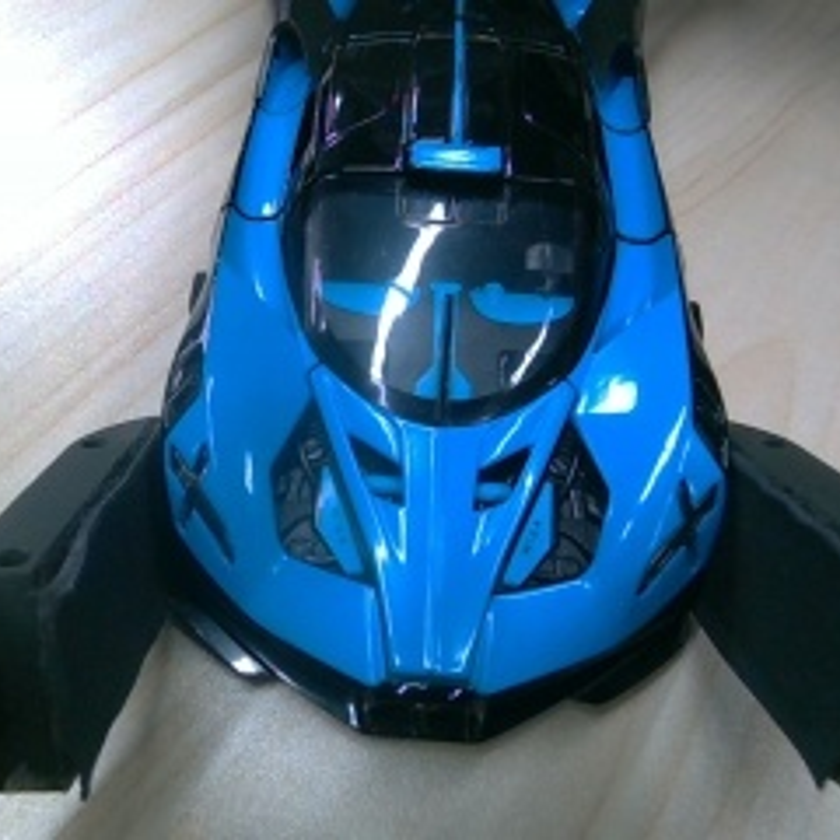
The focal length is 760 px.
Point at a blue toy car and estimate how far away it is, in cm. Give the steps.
Location: (446, 414)
Endpoints: (173, 369), (708, 369)
Size in the image = 708 − 173 = 535 px
True size ≈ 6.0 cm
Depth = focal length × true size / size in the image = 760 × 6.0 / 535 = 8.5 cm
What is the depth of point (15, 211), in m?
0.14
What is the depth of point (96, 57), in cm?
16.4
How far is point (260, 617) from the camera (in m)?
0.08
